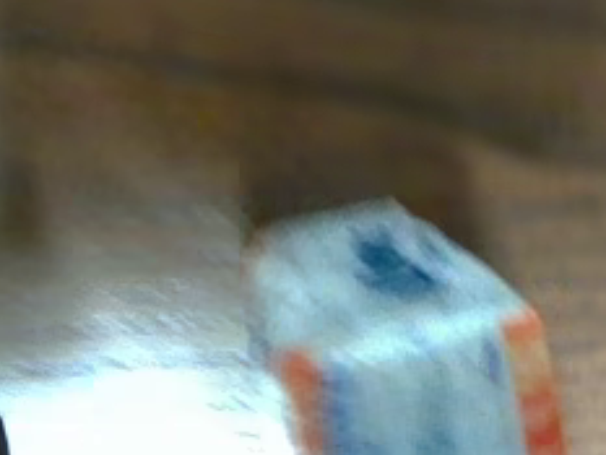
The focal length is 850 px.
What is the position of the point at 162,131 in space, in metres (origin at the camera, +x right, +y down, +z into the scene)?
(-0.020, -0.014, 0.122)

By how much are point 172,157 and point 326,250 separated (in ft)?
0.09

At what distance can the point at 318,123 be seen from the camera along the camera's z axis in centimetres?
12.5

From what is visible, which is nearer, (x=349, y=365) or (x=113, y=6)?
(x=349, y=365)

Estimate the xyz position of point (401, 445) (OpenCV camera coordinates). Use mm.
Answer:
(10, 22, 87)

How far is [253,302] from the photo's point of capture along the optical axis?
0.13m

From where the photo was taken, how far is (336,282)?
0.344 ft

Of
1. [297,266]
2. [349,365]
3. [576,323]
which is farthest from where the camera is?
[576,323]

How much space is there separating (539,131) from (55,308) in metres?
0.08

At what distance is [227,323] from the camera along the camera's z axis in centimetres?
13.0

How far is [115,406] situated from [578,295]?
7.5 cm

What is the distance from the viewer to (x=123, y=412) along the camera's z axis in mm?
131

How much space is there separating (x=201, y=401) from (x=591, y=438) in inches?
2.57

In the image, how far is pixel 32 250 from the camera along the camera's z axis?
0.12 meters

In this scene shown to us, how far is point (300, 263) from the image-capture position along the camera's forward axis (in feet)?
0.38

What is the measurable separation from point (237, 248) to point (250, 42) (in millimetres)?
30

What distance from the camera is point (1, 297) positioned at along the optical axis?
12.4 centimetres

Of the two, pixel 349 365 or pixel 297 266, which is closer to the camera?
pixel 349 365

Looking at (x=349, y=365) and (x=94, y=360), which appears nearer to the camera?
(x=349, y=365)

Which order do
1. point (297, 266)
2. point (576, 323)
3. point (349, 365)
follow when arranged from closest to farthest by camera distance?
1. point (349, 365)
2. point (297, 266)
3. point (576, 323)

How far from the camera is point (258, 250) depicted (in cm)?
12.8

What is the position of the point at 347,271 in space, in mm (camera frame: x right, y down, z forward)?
(6, 5, 107)
